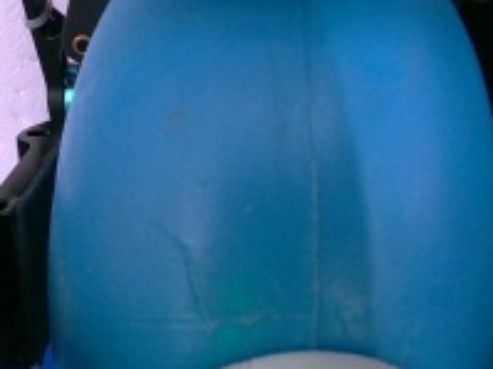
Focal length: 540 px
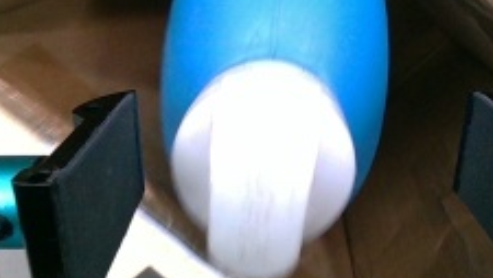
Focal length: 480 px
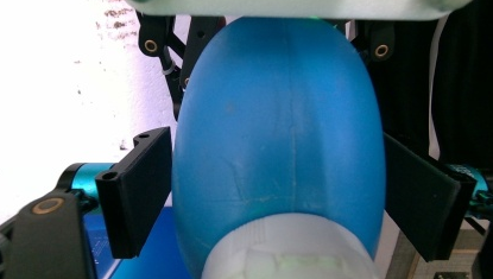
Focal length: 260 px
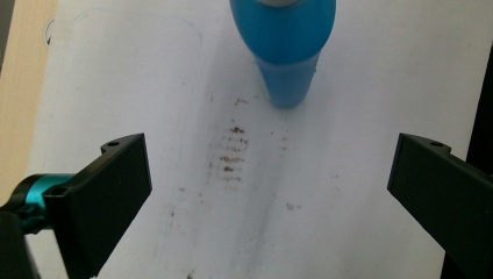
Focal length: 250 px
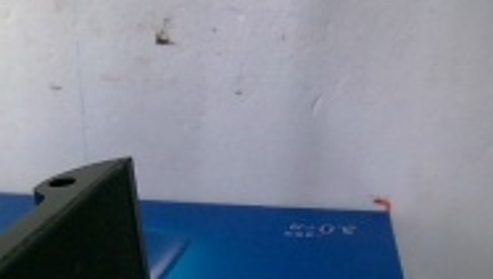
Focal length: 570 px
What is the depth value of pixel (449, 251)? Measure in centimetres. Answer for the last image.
The distance between the camera and pixel (449, 251) comes out to 29.6 cm.

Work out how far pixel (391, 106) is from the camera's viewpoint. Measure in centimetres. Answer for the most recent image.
The picture puts pixel (391, 106) at a depth of 28.2 cm.

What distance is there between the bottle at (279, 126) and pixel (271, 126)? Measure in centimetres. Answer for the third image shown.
The bottle at (279, 126) and pixel (271, 126) are 0.2 cm apart.

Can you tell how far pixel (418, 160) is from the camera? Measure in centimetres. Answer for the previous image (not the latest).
The camera is separated from pixel (418, 160) by 8.5 cm.

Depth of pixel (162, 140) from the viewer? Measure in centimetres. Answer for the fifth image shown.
In camera coordinates, pixel (162, 140) has a depth of 30.3 cm.

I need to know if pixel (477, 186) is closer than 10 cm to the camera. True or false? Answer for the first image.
True.

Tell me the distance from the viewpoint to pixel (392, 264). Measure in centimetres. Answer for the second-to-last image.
In camera coordinates, pixel (392, 264) has a depth of 26.5 cm.

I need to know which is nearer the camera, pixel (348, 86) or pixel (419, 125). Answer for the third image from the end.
Depth-wise, of pixel (348, 86) and pixel (419, 125), the nearer is pixel (348, 86).

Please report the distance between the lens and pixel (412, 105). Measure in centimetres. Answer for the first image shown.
Looking through the camera, pixel (412, 105) is about 6.5 cm away.

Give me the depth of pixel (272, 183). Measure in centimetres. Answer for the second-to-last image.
In camera coordinates, pixel (272, 183) has a depth of 28.3 cm.

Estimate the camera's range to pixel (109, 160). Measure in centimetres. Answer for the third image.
The scene depth at pixel (109, 160) is 31.1 cm.

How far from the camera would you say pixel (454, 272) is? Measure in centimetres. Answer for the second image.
The range from the camera to pixel (454, 272) is 14.5 cm.

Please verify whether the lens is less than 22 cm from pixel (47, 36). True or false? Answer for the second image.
True.

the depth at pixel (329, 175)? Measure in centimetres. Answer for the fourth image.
The scene depth at pixel (329, 175) is 27.5 cm.

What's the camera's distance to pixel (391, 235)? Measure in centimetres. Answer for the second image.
The estimated depth of pixel (391, 235) from the camera is 18.1 cm.

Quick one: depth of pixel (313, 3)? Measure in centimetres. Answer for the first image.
The depth of pixel (313, 3) is 6.5 cm.

